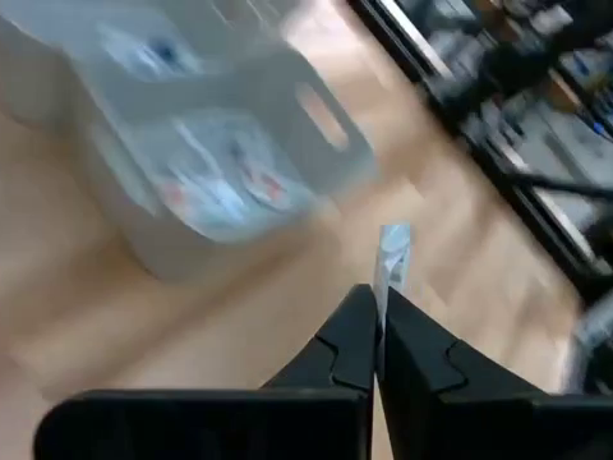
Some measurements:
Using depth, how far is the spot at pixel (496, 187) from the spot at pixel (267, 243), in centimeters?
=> Roughly 46.5cm in a straight line.
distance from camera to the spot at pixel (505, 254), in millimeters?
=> I'd estimate 562mm.
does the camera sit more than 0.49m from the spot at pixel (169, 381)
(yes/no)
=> no
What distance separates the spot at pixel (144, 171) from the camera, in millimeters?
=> It's about 223mm away.
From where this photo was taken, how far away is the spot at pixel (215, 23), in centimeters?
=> The depth is 38.2cm.
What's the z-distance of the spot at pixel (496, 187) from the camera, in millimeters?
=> The depth is 653mm.
